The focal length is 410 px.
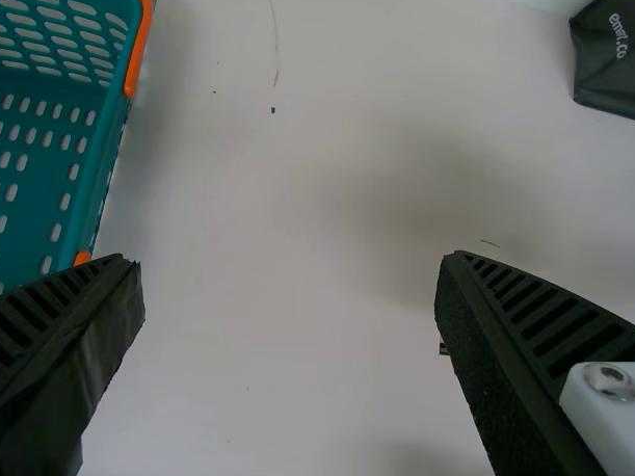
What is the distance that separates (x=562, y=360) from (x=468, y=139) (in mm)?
402

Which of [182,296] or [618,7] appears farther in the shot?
[618,7]

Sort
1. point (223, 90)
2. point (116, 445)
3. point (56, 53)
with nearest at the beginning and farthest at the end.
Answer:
point (116, 445) < point (223, 90) < point (56, 53)

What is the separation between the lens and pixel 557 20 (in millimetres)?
500

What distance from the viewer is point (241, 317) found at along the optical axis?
1.139 feet

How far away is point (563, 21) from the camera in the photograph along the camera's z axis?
1.646 feet

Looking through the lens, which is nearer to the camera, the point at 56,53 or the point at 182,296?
the point at 182,296

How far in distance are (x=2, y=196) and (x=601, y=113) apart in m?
0.686

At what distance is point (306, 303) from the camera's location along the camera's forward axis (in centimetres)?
36.1

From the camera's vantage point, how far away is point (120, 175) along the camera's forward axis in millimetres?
351

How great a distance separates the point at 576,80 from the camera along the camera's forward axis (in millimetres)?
471

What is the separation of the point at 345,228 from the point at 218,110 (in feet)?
0.539

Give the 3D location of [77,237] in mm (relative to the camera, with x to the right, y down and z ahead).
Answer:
(-164, 0, 276)

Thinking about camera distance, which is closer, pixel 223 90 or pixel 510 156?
pixel 223 90

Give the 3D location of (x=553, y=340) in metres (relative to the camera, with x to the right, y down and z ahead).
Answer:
(0.046, 0.020, 0.078)

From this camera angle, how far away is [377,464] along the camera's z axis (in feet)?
1.135

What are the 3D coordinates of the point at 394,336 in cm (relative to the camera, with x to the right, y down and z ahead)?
(7.0, 8.9, 37.2)

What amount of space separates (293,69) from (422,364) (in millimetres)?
314

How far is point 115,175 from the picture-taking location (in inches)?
13.81

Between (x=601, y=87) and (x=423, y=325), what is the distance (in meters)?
0.350

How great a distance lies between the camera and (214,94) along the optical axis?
38.5 cm

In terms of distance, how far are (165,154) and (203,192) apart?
0.049 meters

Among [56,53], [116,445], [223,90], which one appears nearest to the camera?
[116,445]
